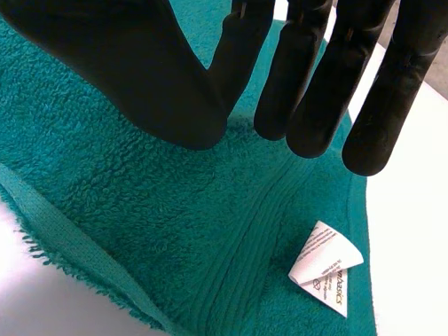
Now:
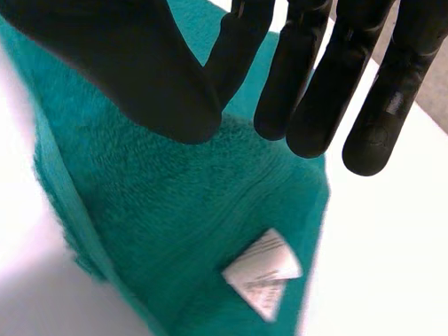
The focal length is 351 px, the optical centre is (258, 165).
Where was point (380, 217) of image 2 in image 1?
[418, 208]
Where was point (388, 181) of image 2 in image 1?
[420, 170]
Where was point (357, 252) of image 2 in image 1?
[400, 246]
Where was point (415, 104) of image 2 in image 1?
[435, 91]
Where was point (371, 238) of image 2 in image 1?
[411, 230]
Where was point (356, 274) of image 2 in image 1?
[401, 270]
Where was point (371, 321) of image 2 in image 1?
[424, 320]
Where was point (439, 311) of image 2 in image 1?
out of view
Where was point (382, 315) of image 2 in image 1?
[435, 312]
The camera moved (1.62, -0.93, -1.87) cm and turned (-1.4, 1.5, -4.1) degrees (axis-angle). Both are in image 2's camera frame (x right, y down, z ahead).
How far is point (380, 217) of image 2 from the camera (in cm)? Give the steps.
Match in image 1: (418, 208)
Lens distortion: small
With the camera's turn undone = (418, 208) rotated by (1.4, -1.5, 4.1) degrees = (403, 210)
Disparity in x = 403 - 380 = 23 px
Pixels from centre = 403 - 258 = 145 px
Depth = (focal length * move right - pixels from centre * move ahead) / disparity = (351 * 1.62 - 145 * (-1.87)) / 23 = (568.62 - (-271.15)) / 23 = 839.77 / 23 = 36.5 cm
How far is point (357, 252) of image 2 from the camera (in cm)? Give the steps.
Match in image 1: (400, 246)
Lens distortion: small
With the camera's turn undone = (400, 246) rotated by (1.4, -1.5, 4.1) degrees = (383, 246)
Disparity in x = 383 - 357 = 26 px
Pixels from centre = 383 - 258 = 125 px
Depth = (focal length * move right - pixels from centre * move ahead) / disparity = (351 * 1.62 - 125 * (-1.87)) / 26 = (568.62 - (-233.75)) / 26 = 802.37 / 26 = 30.9 cm
